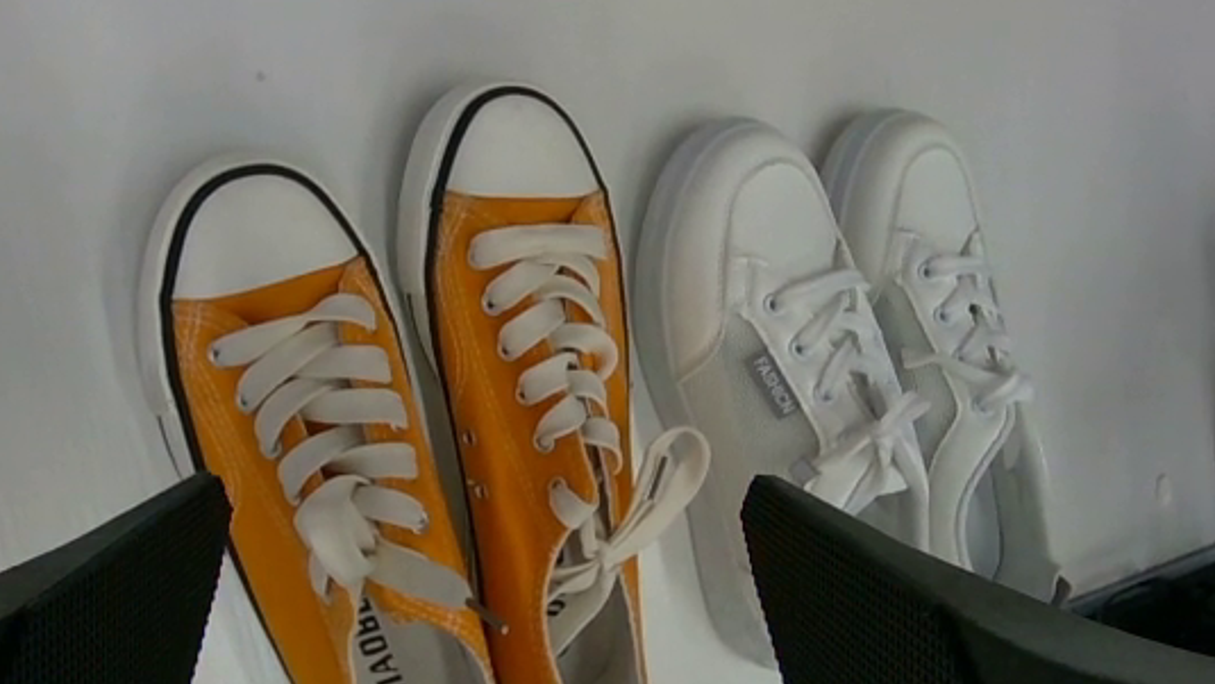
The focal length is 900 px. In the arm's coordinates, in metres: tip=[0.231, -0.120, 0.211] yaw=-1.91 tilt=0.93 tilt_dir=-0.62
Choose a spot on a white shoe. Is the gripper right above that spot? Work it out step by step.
White shoe: at (761, 348)
Where the gripper would land: (332, 448)
Error right in the picture ≈ 0.169 m
Error up in the picture ≈ 0.035 m
Picture right, in the arm's axes = (cos(yaw), sin(yaw)) = (cos(-1.91), sin(-1.91)) = (-0.333, -0.943)
Picture up, in the arm's axes = (-sin(yaw), cos(yaw)) = (0.943, -0.333)
Move = error right × picture right + error up × picture up = 0.169 × (-0.333, -0.943) + 0.035 × (0.943, -0.333) = (-0.023, -0.171) m
Goal = tip + move = (0.231, -0.120) + (-0.023, -0.171) = (0.208, -0.291) m
Distance to move = √((-0.023)² + (-0.171)²) = 0.173 m
Lined up (within 0.02 m)? 0.173 ≥ 0.02, so no
